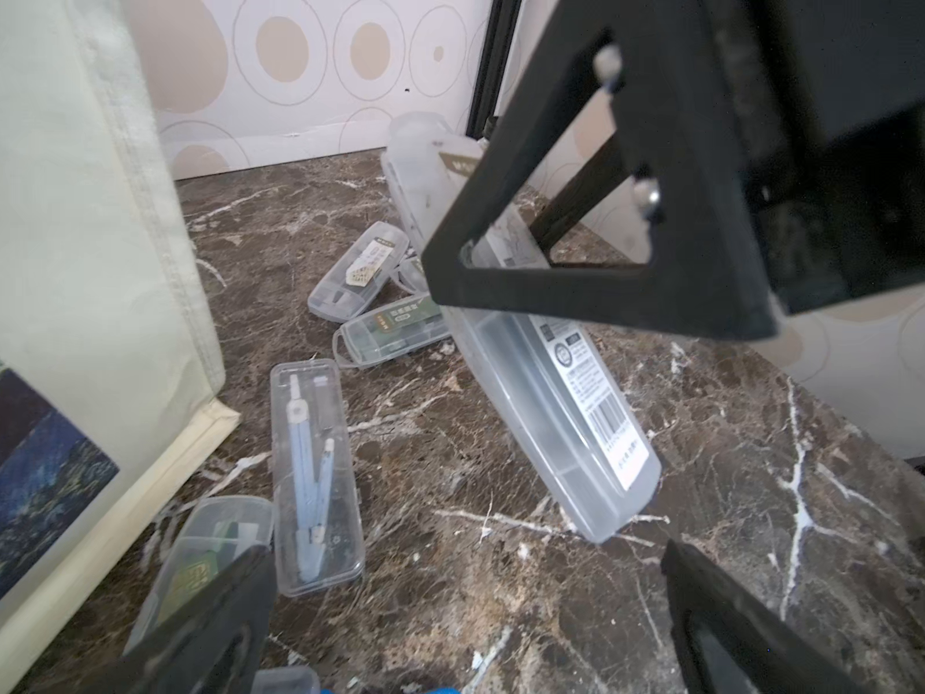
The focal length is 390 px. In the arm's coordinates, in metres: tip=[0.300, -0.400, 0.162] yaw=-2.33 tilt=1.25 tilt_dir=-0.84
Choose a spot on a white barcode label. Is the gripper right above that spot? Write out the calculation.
White barcode label: pixel (574, 357)
Going straight down, the gripper lands at: (398, 659)
Offset right in the picture ≈ 0.026 m
Offset up in the picture ≈ 0.047 m
Picture right, in the arm's axes = (cos(yaw), sin(yaw)) = (cos(-2.33), sin(-2.33)) = (-0.688, -0.725)
Picture up, in the arm's axes = (-sin(yaw), cos(yaw)) = (0.725, -0.688)
Move = offset right × picture right + offset up × picture up = 0.026 × (-0.688, -0.725) + 0.047 × (0.725, -0.688) = (0.016, -0.051) m
Target = tip + move = (0.300, -0.400) + (0.016, -0.051) = (0.316, -0.451) m
Distance to move = √(0.016² + (-0.051)²) = 0.053 m
Lined up (within 0.02 m)? 0.053 ≥ 0.02, so no
